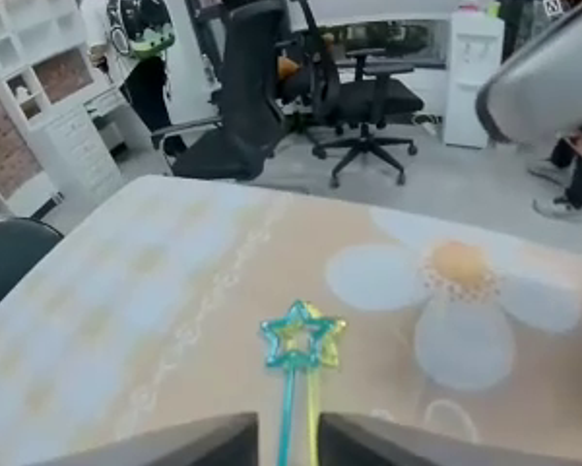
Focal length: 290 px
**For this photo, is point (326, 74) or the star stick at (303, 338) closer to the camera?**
star stick at (303, 338)

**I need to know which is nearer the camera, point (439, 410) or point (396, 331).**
point (439, 410)

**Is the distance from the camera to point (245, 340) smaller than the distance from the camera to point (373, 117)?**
yep

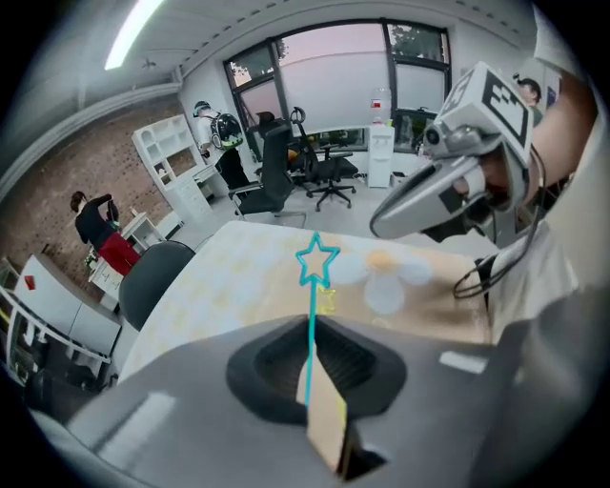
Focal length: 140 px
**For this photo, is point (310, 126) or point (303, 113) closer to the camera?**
point (303, 113)

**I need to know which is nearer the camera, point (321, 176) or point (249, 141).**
point (321, 176)

